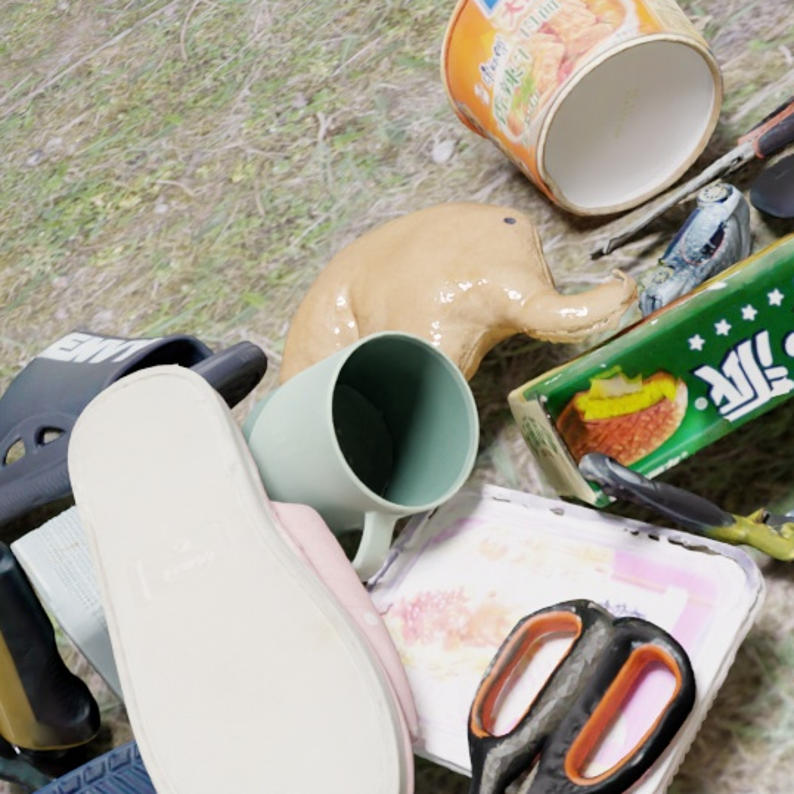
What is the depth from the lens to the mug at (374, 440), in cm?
65.1
